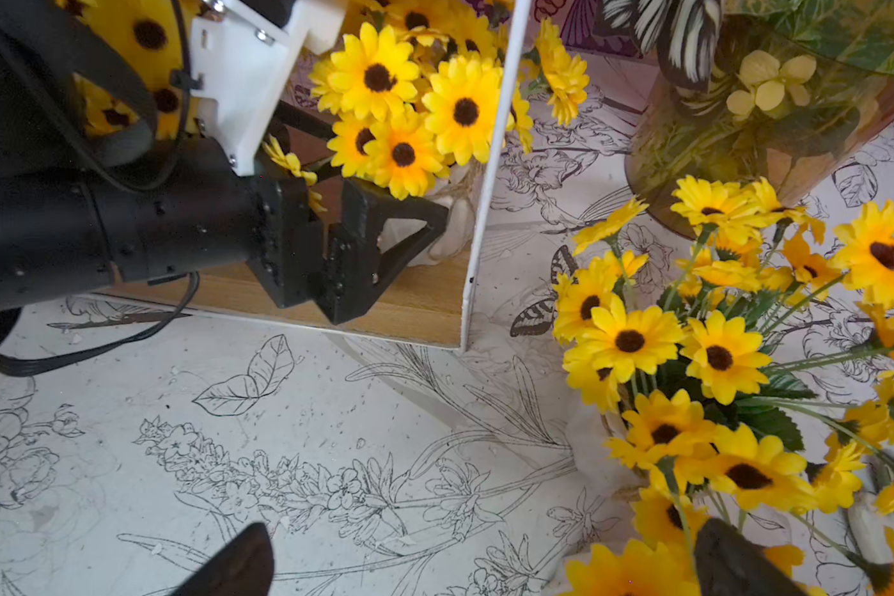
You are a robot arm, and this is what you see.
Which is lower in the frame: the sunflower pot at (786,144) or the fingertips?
The fingertips.
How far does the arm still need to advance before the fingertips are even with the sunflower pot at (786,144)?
~0.239 meters.
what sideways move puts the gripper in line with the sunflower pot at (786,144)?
0.199 meters right.
